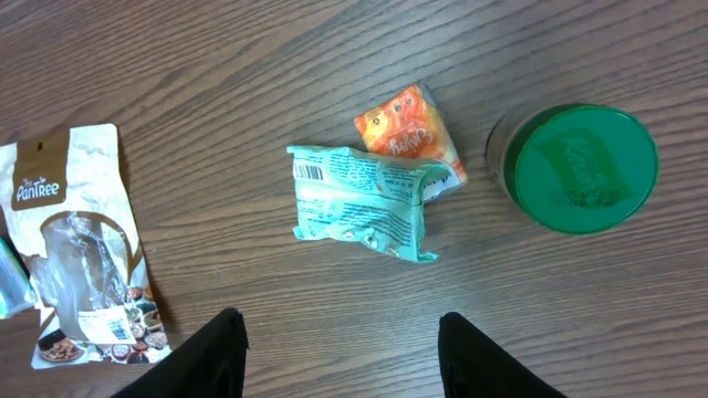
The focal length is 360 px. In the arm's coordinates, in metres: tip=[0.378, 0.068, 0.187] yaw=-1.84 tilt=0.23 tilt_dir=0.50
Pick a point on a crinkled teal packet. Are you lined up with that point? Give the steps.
Crinkled teal packet: pixel (360, 199)
Where the gripper would land: (389, 193)
Offset right in the image ≈ -0.021 m
Offset up in the image ≈ -0.008 m
Image right, in the arm's axes = (cos(yaw), sin(yaw)) = (cos(-1.84), sin(-1.84)) = (-0.266, -0.964)
Image up, in the arm's axes = (-sin(yaw), cos(yaw)) = (0.964, -0.266)
Move = offset right * image right + offset up * image up = -0.021 * (-0.266, -0.964) + (-0.008) * (0.964, -0.266) = (-0.002, 0.022) m
Target = tip + move = (0.378, 0.068) + (-0.002, 0.022) = (0.376, 0.090) m
Length of the move = sqrt((-0.002)^2 + 0.022^2) = 0.022 m
Lined up (within 0.02 m)? 0.022 >= 0.02, so no
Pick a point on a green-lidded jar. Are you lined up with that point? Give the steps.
Green-lidded jar: pixel (581, 166)
Where the gripper would land: (389, 193)
Offset right in the image ≈ 0.097 m
Offset up in the image ≈ 0.028 m
Image right, in the arm's axes = (cos(yaw), sin(yaw)) = (cos(-1.84), sin(-1.84)) = (-0.266, -0.964)
Image up, in the arm's axes = (-sin(yaw), cos(yaw)) = (0.964, -0.266)
Move = offset right * image right + offset up * image up = 0.097 * (-0.266, -0.964) + 0.028 * (0.964, -0.266) = (0.001, -0.101) m
Target = tip + move = (0.378, 0.068) + (0.001, -0.101) = (0.379, -0.033) m
Length of the move = sqrt(0.001^2 + (-0.101)^2) = 0.101 m
Lined up (within 0.02 m)? 0.101 >= 0.02, so no
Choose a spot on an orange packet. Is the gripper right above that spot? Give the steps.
Orange packet: pixel (408, 131)
Where the gripper would land: (389, 193)
Offset right in the image ≈ 0.011 m
Offset up in the image ≈ 0.039 m
Image right, in the arm's axes = (cos(yaw), sin(yaw)) = (cos(-1.84), sin(-1.84)) = (-0.266, -0.964)
Image up, in the arm's axes = (-sin(yaw), cos(yaw)) = (0.964, -0.266)
Move = offset right * image right + offset up * image up = 0.011 * (-0.266, -0.964) + 0.039 * (0.964, -0.266) = (0.035, -0.021) m
Target = tip + move = (0.378, 0.068) + (0.035, -0.021) = (0.413, 0.047) m
Length of the move = sqrt(0.035^2 + (-0.021)^2) = 0.041 m
Lined up (within 0.02 m)? 0.041 >= 0.02, so no
